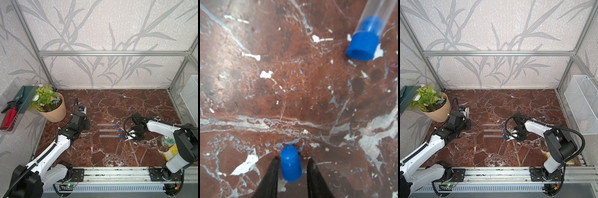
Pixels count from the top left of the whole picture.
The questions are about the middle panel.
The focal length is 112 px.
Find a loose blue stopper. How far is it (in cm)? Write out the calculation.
Location: (290, 165)
Opposite edges: (280, 164), (300, 161)
Apparent size = sqrt((300 - 280)^2 + (164 - 161)^2) = 20 px
Actual size ≈ 1.6 cm
Depth = focal length * actual size / apparent size = 112 * 1.6 / 20 = 9.0 cm
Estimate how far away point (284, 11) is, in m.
0.071
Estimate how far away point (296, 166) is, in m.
0.088
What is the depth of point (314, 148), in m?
0.097
